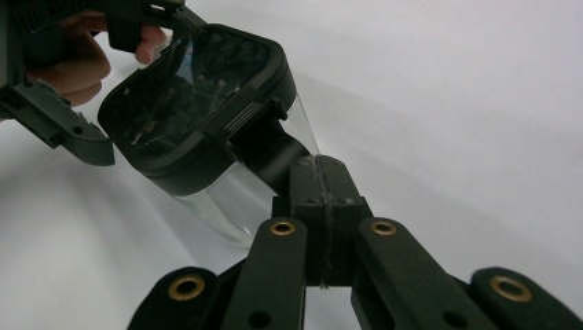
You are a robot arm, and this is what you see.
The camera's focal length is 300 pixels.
Next, the distance between the spot at (453, 301) and the lid at pixel (198, 96). [inches]
Approximately 4.1 inches
What depth does the camera see the spot at (453, 301) at? [inches]
Approximately 2.0 inches
Using depth, how far is the spot at (311, 187) from the spot at (462, 131)? [inches]
Approximately 5.1 inches
Estimate the camera's range to the lid at pixel (198, 96). [inches]
Approximately 4.6 inches
